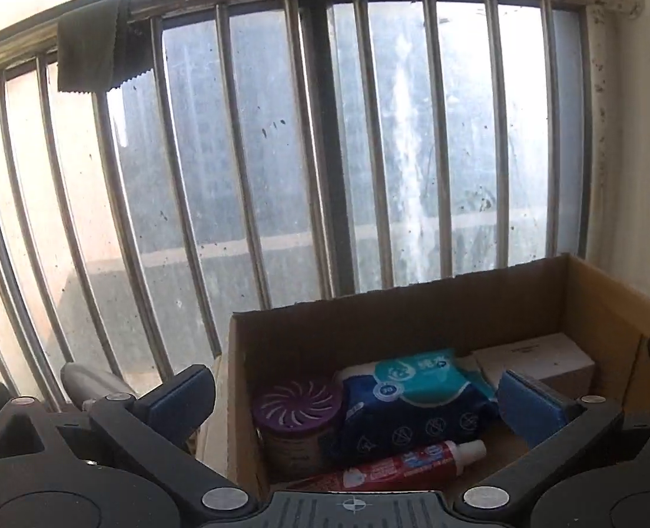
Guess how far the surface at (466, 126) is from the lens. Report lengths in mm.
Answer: That's 743 mm.
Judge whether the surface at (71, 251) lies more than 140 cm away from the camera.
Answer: Nope.
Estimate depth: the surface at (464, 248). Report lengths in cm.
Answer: Depth: 82.6 cm.
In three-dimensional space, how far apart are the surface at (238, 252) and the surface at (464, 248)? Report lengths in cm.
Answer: The distance is about 42.2 cm.
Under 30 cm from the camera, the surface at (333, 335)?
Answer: Nope.
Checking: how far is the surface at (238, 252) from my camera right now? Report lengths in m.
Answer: Close to 0.777 m.
